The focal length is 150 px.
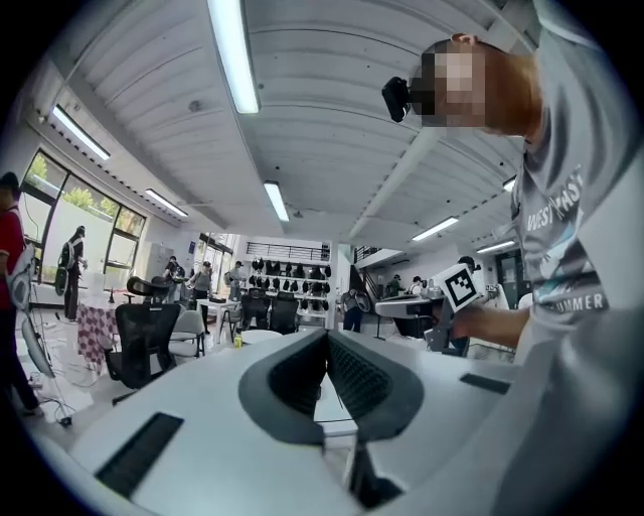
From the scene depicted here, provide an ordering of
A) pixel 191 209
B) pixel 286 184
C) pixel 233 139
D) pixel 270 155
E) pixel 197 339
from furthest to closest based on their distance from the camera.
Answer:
pixel 191 209
pixel 286 184
pixel 270 155
pixel 233 139
pixel 197 339

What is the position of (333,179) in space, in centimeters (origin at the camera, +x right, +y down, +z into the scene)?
(13.4, -119.6, 222.4)

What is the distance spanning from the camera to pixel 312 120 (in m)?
1.266

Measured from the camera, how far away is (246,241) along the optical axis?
5092 mm

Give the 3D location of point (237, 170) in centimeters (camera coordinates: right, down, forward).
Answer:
(-135.6, -133.7, 200.0)

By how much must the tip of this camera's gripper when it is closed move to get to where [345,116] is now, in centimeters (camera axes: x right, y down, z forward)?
(19.9, -145.8, 108.7)

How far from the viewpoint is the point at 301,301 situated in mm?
3508

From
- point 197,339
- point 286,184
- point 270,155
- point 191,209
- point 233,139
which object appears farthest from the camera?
point 191,209

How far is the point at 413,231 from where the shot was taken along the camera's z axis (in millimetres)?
3627

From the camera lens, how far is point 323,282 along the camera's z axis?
3.683 m

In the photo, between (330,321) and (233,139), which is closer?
(233,139)

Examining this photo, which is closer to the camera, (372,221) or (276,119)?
(276,119)

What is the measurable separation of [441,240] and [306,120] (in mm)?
4431

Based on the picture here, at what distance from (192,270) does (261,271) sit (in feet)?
9.678

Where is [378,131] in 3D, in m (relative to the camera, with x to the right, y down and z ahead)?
(0.582, -1.352, 1.321)

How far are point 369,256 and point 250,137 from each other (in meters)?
4.863

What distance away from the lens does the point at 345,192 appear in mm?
2534

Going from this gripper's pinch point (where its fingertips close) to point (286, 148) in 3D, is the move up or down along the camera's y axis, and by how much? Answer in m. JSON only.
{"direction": "up", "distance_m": 1.413}

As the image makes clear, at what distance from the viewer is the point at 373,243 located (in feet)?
14.385

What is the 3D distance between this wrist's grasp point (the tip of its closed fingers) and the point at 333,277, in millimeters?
3808

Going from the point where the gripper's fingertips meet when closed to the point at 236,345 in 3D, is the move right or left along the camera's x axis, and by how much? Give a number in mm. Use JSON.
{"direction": "left", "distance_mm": 497}

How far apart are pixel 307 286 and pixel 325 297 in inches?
20.61

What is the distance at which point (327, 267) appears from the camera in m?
3.691

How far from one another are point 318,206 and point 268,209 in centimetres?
115.5

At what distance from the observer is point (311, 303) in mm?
3552

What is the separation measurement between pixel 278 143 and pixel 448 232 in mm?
4291
